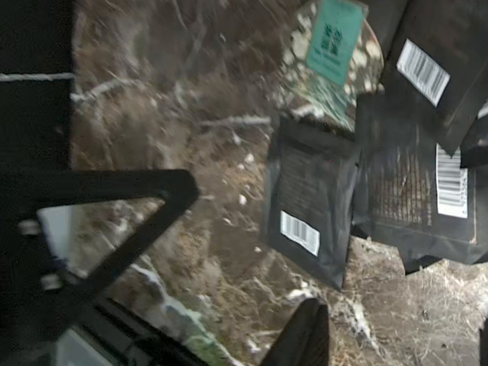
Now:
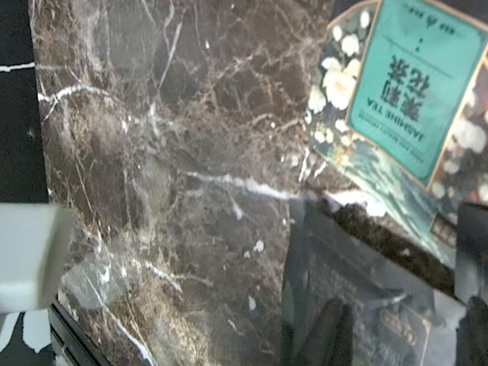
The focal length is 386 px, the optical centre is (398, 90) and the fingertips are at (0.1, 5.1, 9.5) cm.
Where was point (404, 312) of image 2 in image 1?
[331, 157]
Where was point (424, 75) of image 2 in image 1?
[340, 31]
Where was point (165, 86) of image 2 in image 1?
[191, 68]
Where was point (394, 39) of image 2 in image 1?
[327, 16]
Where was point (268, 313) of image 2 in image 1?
[254, 201]
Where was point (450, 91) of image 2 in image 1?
[351, 37]
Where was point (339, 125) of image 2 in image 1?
[300, 68]
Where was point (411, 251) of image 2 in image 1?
[336, 129]
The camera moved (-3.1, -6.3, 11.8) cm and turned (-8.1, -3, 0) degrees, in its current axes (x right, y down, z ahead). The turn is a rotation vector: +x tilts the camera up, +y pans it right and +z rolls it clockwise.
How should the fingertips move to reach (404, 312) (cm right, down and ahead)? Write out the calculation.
Match in image 1: (331, 157)
Lens distortion: small
Corrected for the turn = (331, 157) rotated by (8.1, 3, 0) degrees = (352, 101)
Shift in y = 101 - 312 = -211 px
Pixels from centre = 101 - 90 = 11 px
Depth = (focal length × move down - pixels from centre × move ahead) / shift = (386 × (-6.3) - 11 × 11.8) / (-211) = (-2431.8 - 129.8) / (-211) = -2561.6 / (-211) = 12.1 cm
Right of the camera ≈ 0.2 cm
Down from the camera ≈ 6.5 cm
From the fingertips = (right, down, depth) - fingertips = (0.2, 6.5, 12.1) - (0.1, 5.1, 9.5) = (0.1, 1.4, 2.6) cm
Between the fingers? no
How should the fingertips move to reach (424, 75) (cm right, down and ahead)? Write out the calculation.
Match in image 1: (340, 31)
Lens distortion: small
Corrected for the turn = (340, 31) rotated by (8.1, 3, 0) degrees = (359, -26)
Shift in y = -26 - 75 = -101 px
Pixels from centre = -26 - 90 = -116 px
Depth = (focal length × move down - pixels from centre × move ahead) / shift = (386 × (-6.3) - (-116) × 11.8) / (-101) = (-2431.8 - (-1368.8)) / (-101) = -1063 / (-101) = 10.5 cm
Right of the camera = (x - centre x) × depth / focal length = (424 - 398) × 10.5 / 386 = 0.7 cm
Down from the camera = (y - centre y) × depth / focal length = (75 - 90) × 10.5 / 386 = -0.4 cm
From the fingertips = (right, down, depth) - fingertips = (0.7, -0.4, 10.5) - (0.1, 5.1, 9.5) = (0.6, -5.5, 1.0) cm
Between the fingers? no
